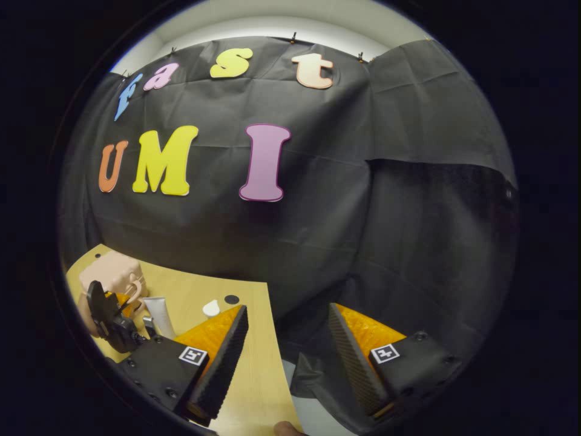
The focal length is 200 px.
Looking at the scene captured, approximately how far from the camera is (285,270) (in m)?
0.829

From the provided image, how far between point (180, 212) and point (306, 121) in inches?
26.01

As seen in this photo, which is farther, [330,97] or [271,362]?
[330,97]

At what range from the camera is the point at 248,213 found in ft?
2.501

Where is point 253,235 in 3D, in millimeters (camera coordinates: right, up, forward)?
(-147, -75, 780)

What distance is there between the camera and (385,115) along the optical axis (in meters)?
0.684

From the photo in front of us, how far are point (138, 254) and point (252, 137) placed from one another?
74.7 cm

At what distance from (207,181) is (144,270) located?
0.527 meters

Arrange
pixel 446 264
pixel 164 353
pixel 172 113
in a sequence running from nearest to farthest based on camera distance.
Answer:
pixel 164 353
pixel 446 264
pixel 172 113

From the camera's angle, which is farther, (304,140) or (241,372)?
(304,140)

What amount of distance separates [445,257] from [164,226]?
41.11 inches

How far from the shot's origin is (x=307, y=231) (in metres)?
0.818

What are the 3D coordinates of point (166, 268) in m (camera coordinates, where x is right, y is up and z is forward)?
(-0.553, -0.242, 0.737)

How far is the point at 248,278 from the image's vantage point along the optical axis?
80.9cm

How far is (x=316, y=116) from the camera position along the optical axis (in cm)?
73.0

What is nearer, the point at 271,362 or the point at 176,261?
the point at 271,362

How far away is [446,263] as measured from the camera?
1.538 feet

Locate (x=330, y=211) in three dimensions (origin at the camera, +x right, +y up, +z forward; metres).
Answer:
(0.166, 0.036, 0.821)

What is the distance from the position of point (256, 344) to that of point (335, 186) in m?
0.716

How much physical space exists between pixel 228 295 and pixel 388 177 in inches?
32.44

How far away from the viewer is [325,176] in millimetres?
795

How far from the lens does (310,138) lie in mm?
750

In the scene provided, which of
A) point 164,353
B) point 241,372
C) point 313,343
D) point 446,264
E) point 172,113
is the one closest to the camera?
point 164,353
